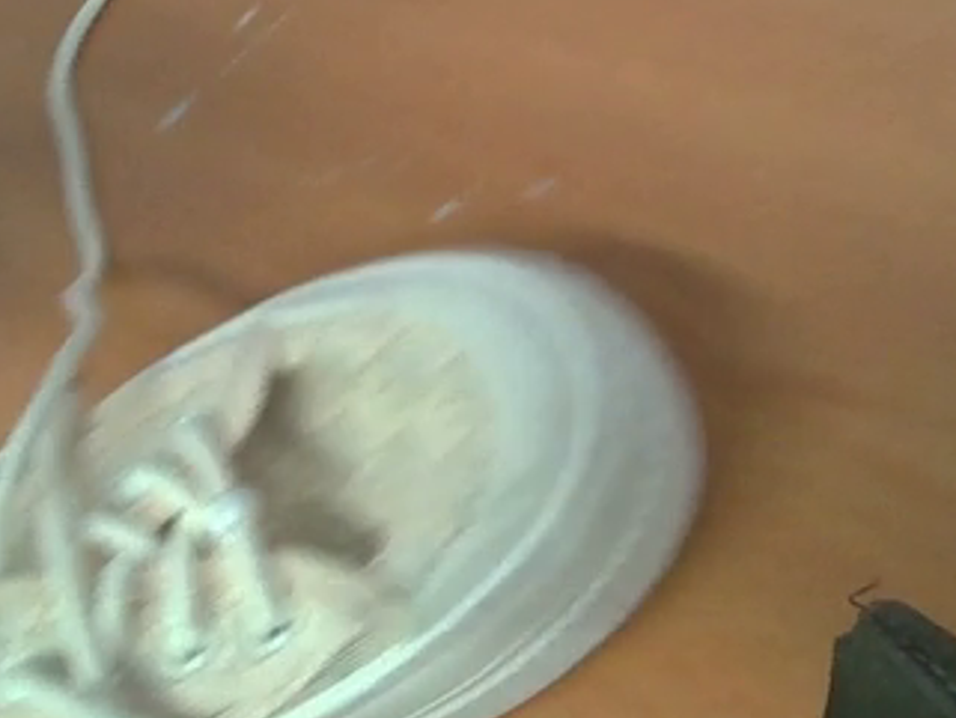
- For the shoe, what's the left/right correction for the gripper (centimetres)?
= 2.1 left
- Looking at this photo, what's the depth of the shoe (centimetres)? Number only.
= 21.3
